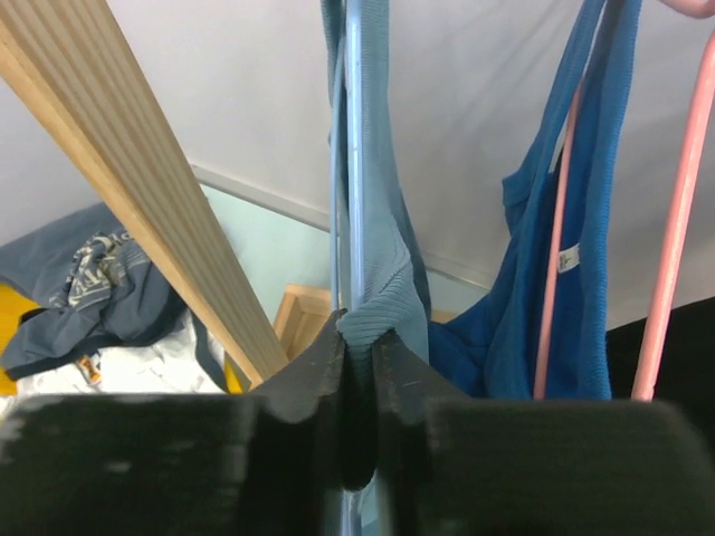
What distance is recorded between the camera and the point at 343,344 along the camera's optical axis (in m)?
0.111

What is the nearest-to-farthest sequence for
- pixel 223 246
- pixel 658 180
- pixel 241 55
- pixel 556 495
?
1. pixel 556 495
2. pixel 223 246
3. pixel 658 180
4. pixel 241 55

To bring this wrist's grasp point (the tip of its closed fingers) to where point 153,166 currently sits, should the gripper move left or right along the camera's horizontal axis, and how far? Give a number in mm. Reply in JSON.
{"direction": "left", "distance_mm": 99}

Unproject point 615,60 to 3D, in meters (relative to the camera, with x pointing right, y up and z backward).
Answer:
(0.116, 0.097, -0.199)

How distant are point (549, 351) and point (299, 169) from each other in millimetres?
496

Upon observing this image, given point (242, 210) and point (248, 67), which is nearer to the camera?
point (248, 67)

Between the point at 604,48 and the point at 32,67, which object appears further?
the point at 604,48

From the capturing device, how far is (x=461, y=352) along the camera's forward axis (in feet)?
1.583

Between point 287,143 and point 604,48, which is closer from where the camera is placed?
point 604,48

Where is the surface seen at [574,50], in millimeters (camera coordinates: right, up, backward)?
(111, 115, -226)

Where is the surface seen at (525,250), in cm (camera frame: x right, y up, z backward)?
(9.1, 1.1, -24.4)

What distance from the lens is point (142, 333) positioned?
0.476 metres

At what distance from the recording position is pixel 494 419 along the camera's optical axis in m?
0.033

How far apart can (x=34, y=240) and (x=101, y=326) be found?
19.7cm

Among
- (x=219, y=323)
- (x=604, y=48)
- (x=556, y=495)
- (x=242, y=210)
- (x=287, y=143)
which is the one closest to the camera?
(x=556, y=495)

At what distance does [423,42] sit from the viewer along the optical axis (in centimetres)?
37.7

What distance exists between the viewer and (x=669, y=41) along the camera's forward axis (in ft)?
0.983

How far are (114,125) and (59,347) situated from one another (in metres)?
0.414

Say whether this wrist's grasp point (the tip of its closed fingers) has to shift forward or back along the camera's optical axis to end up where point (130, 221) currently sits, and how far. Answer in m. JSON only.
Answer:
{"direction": "forward", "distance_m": 0.061}

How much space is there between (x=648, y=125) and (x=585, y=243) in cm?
24.1

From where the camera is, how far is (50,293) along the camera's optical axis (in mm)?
504

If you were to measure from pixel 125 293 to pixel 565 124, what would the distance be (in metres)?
0.446

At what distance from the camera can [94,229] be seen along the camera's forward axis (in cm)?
57.7

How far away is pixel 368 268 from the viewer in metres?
0.124

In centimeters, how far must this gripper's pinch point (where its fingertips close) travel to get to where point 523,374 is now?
9.4

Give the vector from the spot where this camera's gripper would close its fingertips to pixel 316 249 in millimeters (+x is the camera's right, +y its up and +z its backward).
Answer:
(-66, 48, -495)

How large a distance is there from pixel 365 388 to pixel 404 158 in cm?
42.8
